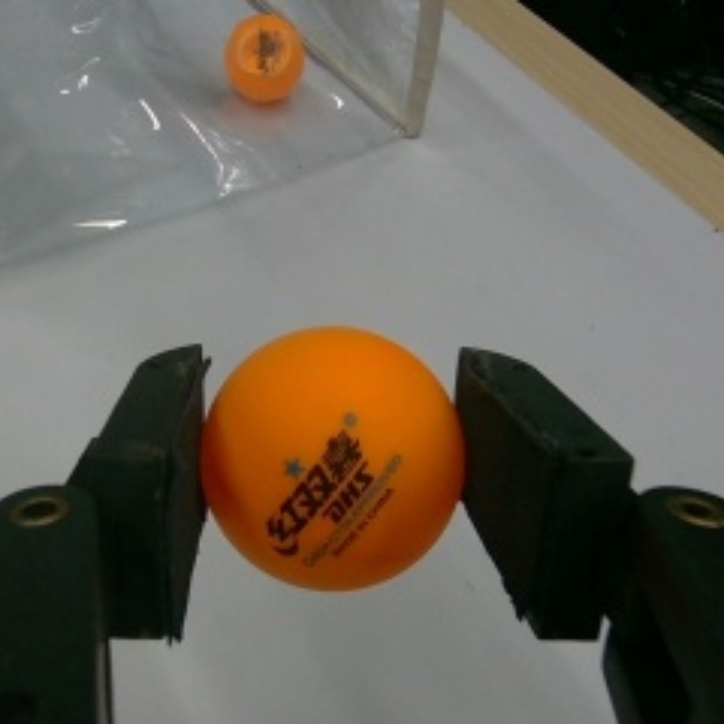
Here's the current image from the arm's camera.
Q1. From where this photo was taken, how far away is the orange ball at (333, 438)?
A1. 8.2cm

Q2. Is the orange ball at (333, 438)'s width under 8cm? (Y/N)
A2. Y

